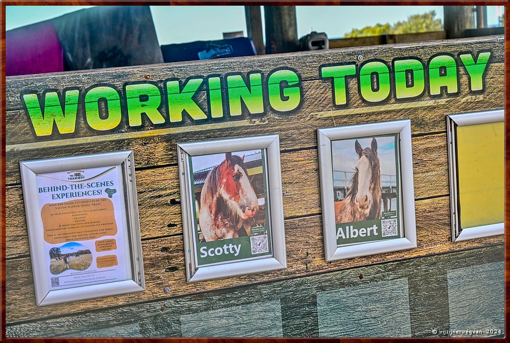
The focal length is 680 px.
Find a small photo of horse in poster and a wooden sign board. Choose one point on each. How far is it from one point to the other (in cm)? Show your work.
Small photo of horse in poster: at (365, 189), depth ≈ 174.7 cm
Wooden sign board: at (247, 114), depth ≈ 168.1 cm
Gap in the image plane ≈ 35.4 cm
Depth gap = 174.7 − 168.1 = 6.6 cm
Total distance = √(gap in the image plane² + depth gap²) = √(35.4² + 6.6²) = 36.0 cm
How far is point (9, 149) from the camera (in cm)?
161.4
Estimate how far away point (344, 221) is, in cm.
175.2
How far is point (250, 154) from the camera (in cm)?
169.0
